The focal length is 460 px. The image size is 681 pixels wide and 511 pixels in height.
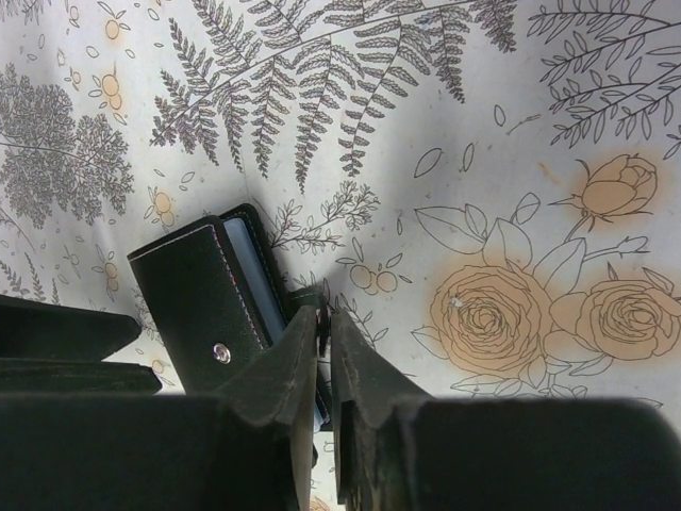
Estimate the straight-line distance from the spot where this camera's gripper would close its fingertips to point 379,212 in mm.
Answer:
45

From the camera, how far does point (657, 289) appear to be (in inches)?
5.29

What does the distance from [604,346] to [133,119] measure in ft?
0.694

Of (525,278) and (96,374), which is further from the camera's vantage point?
(96,374)

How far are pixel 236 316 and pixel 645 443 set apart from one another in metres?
0.153

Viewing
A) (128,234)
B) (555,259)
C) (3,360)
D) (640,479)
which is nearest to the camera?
(640,479)

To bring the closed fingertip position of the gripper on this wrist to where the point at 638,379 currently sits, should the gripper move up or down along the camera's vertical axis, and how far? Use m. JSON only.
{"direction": "down", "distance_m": 0.018}

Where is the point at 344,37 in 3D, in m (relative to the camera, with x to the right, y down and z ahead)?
(0.001, -0.074, 0.157)

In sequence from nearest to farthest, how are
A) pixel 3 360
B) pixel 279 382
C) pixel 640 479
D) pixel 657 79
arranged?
pixel 640 479, pixel 279 382, pixel 657 79, pixel 3 360

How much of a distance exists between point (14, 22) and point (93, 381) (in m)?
0.193

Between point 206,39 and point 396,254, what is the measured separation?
11.4 cm

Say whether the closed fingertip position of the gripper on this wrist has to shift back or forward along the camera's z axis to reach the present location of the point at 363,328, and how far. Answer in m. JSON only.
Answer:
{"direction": "forward", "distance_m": 0.034}

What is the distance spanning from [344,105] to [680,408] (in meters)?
0.143

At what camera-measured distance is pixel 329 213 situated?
0.581 feet

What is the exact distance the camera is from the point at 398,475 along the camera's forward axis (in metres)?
0.034

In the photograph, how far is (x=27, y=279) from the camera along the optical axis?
0.951 ft

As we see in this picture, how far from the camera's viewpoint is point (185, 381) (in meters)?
0.204

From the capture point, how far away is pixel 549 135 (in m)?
0.137

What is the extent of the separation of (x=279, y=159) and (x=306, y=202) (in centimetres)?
2.0

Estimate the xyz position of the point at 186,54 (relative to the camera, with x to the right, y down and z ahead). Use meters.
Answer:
(-0.064, -0.083, 0.188)

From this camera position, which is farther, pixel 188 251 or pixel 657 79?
pixel 188 251

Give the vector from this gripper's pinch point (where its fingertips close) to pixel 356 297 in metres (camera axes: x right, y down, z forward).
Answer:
(0.012, -0.004, 0.032)

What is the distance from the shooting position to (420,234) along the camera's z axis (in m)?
0.162

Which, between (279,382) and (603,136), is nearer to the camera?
(279,382)

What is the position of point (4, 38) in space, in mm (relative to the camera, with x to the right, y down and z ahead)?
(-179, -116, 239)

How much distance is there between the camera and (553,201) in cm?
14.1

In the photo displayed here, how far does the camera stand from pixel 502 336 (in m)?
0.158
